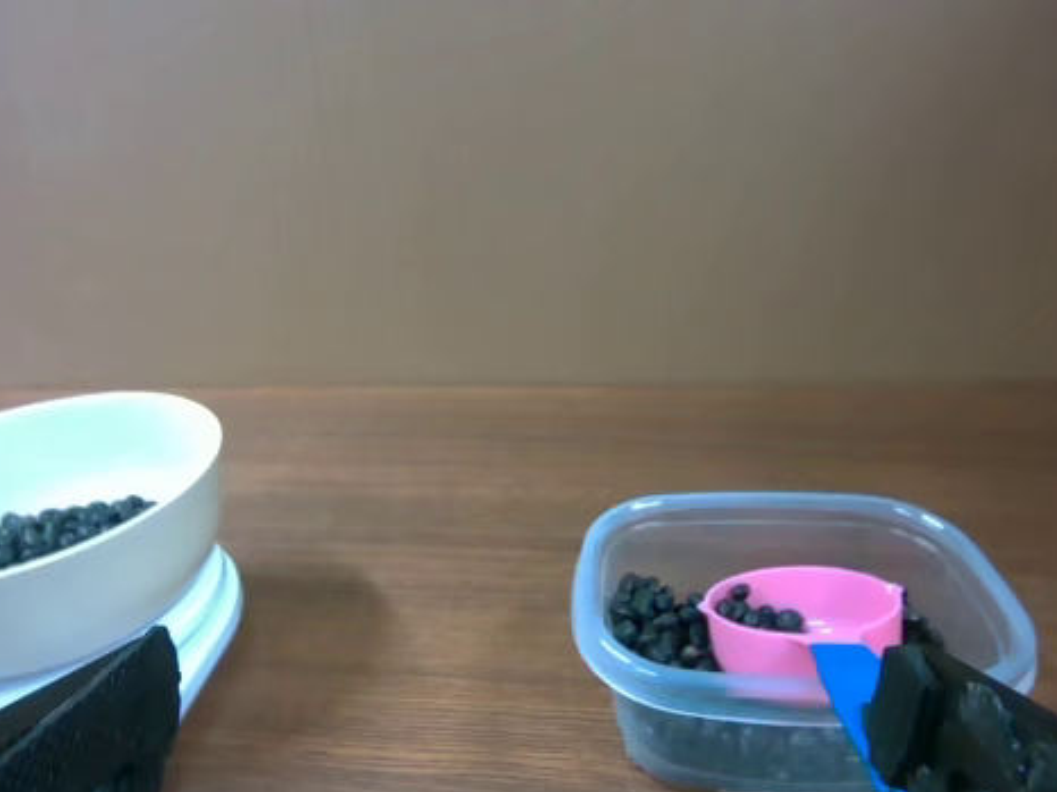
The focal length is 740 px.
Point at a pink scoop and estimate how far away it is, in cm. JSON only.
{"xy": [844, 600], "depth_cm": 31.0}
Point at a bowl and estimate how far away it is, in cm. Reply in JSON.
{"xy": [12, 622], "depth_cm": 26.8}
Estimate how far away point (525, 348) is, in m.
0.630
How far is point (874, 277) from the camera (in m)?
0.581
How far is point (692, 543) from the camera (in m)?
0.335
